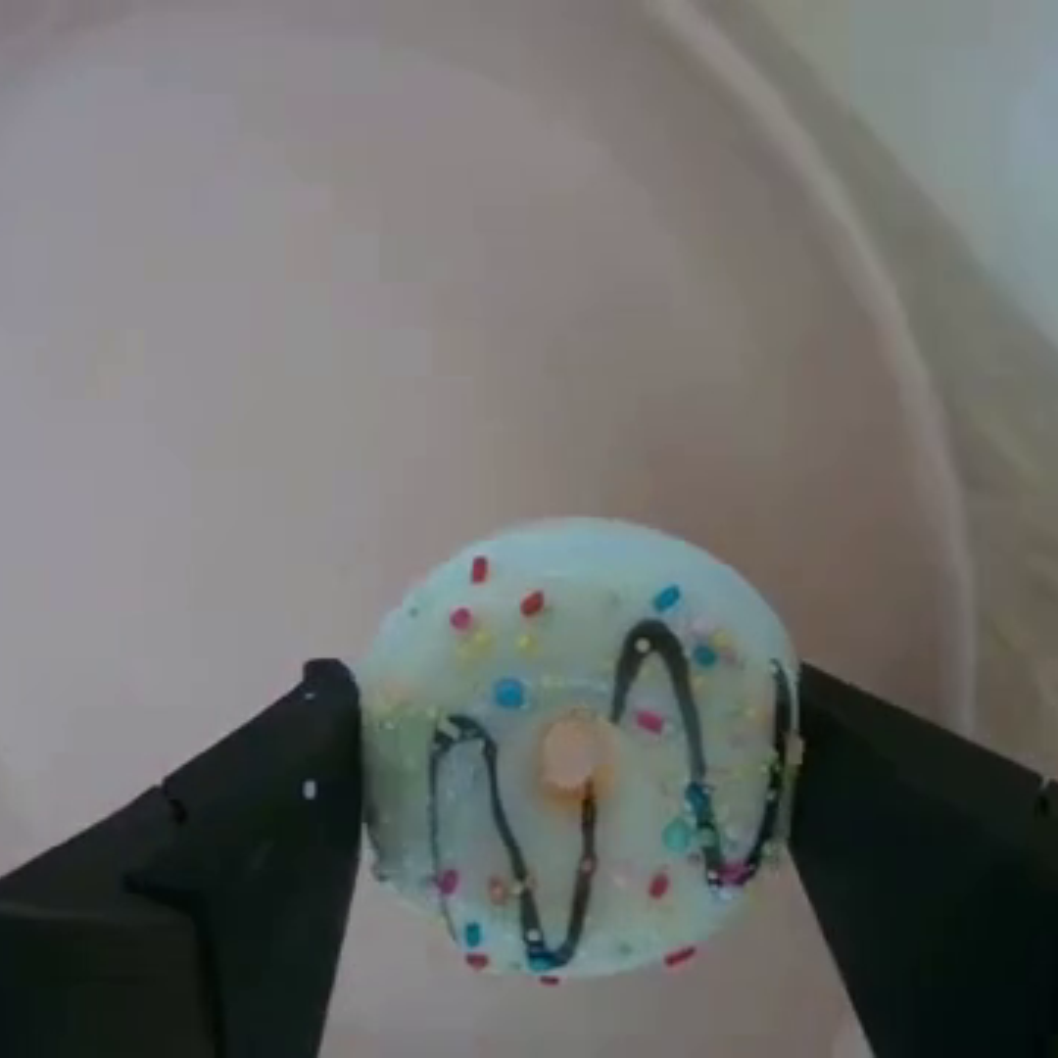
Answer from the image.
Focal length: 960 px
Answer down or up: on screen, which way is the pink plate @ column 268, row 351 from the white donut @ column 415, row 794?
up
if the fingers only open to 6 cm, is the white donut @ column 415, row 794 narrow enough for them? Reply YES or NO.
YES
